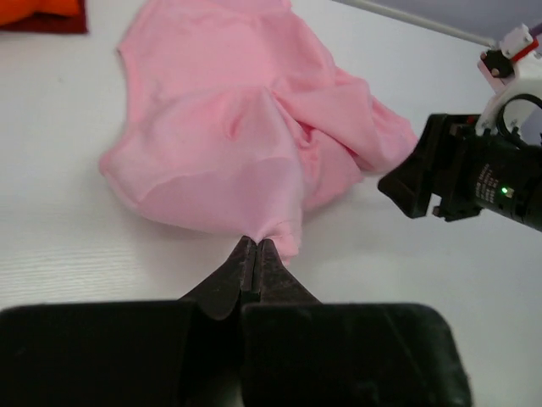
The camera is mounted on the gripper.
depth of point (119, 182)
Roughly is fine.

327 mm.

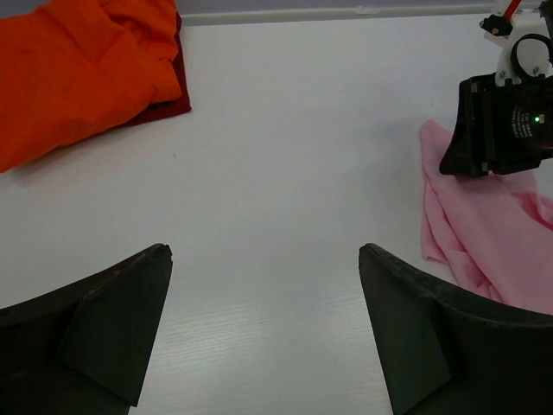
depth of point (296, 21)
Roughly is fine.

550 mm.

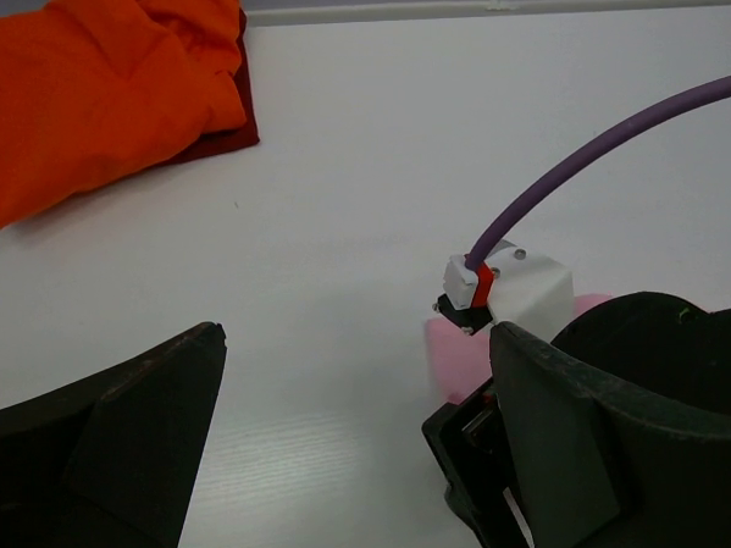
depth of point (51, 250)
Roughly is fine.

405 mm.

